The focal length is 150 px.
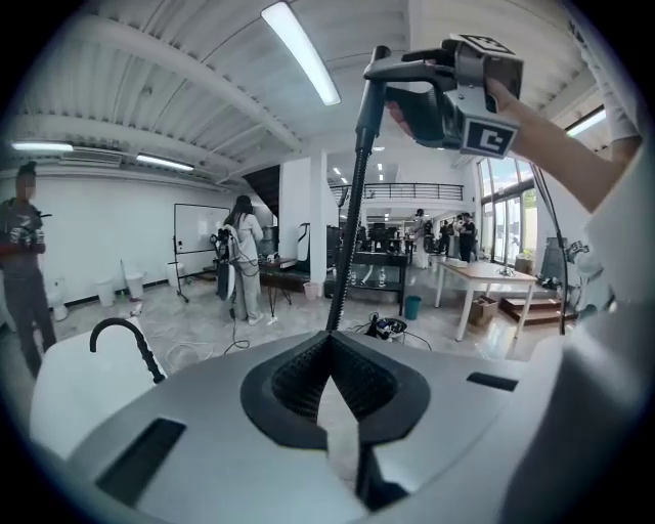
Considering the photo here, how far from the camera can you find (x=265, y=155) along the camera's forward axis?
281.2cm

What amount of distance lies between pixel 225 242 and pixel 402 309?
2.486 meters

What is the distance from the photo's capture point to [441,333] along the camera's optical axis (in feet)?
4.825

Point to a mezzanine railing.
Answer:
(399, 191)

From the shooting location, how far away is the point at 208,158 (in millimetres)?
2384

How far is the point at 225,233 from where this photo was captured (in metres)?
1.532

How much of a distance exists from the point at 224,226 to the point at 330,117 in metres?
2.173

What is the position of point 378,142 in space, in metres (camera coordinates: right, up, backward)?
(0.844, 1.897, -2.155)

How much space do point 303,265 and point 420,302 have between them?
2.298m

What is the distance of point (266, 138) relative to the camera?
234.8cm

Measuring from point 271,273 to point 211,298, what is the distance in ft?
4.124

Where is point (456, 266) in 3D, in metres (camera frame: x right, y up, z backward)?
(1.711, -0.127, -1.690)

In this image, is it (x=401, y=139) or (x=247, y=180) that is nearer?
(x=401, y=139)

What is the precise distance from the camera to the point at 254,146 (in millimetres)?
2552

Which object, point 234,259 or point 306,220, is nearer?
point 234,259

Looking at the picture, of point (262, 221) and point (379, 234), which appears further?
point (262, 221)

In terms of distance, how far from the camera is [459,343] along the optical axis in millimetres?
1239

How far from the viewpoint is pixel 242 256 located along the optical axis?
5.254 feet
